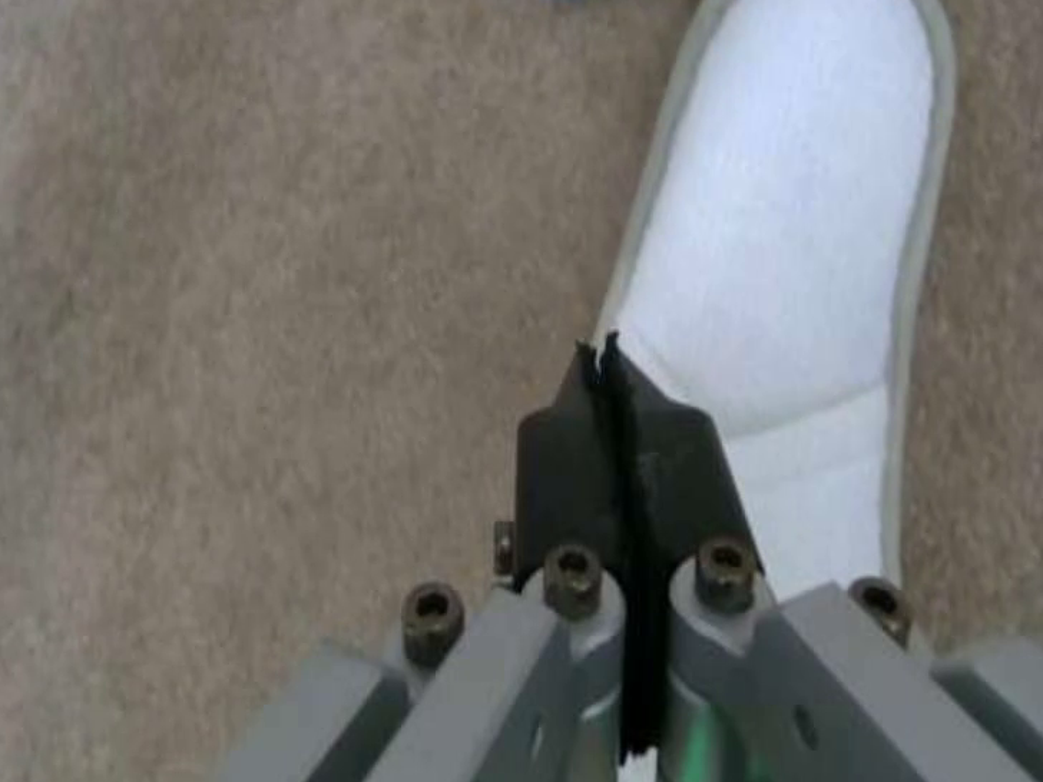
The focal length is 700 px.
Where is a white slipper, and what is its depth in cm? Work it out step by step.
Position in the image: (765, 290)
Opposite edges: (623, 244), (920, 277)
Apparent size = √((920 - 623)² + (277 - 244)²) = 299 px
Real size ≈ 9.1 cm
Distance = focal length · real size / apparent size = 700 · 9.1 / 299 = 21.3 cm
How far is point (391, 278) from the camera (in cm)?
27.1
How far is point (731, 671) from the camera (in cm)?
8.8
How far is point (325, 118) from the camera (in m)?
0.300
